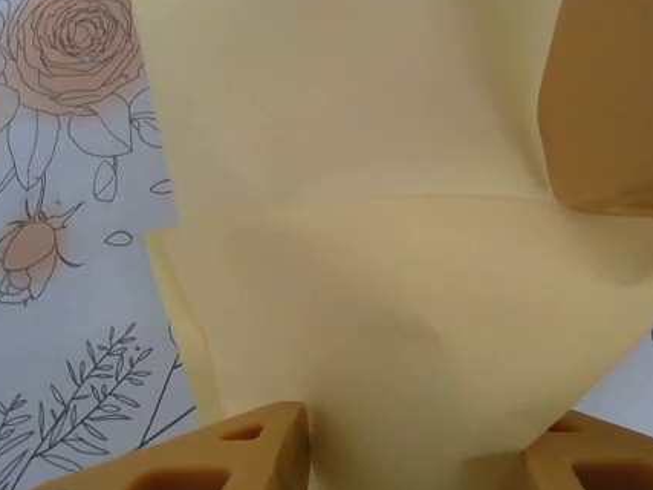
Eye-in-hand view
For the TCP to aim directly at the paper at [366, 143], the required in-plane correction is 1 cm to the left and 3 cm up.
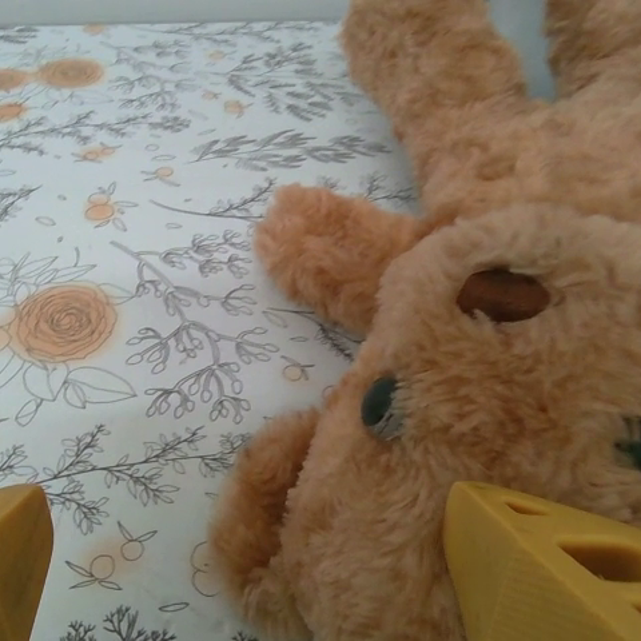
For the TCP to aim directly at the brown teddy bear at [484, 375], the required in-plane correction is 5 cm to the right and 2 cm up.
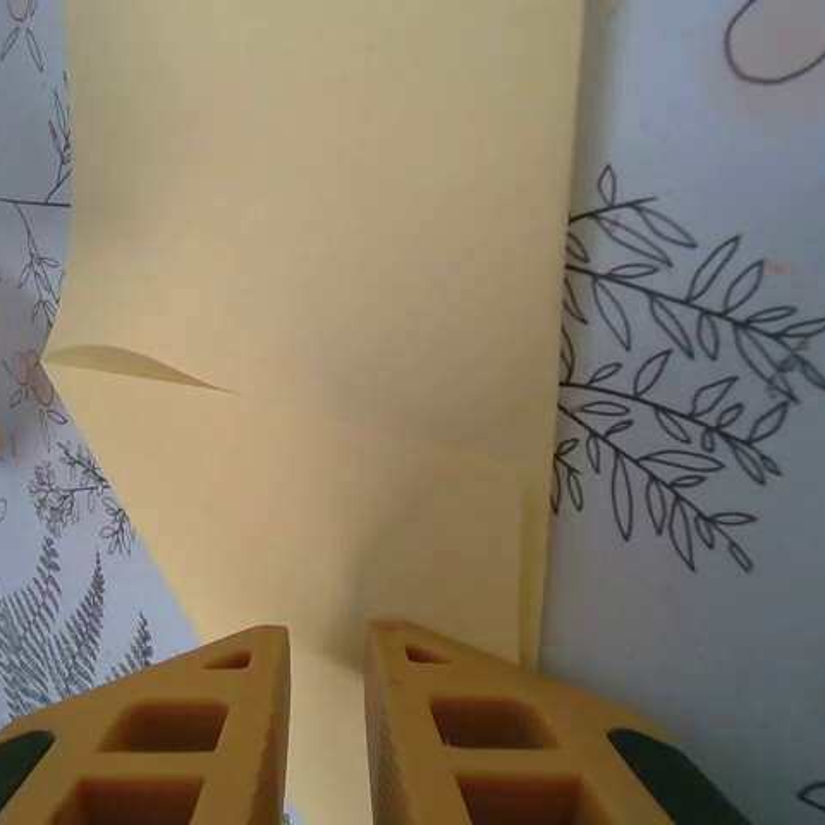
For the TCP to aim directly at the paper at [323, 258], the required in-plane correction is 0 cm to the left and 5 cm up.
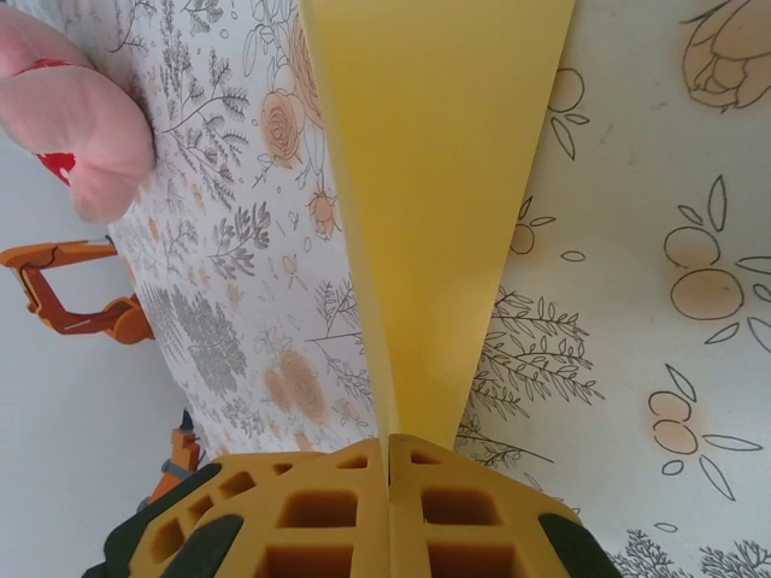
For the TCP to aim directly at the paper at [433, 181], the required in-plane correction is 1 cm to the right and 4 cm up.
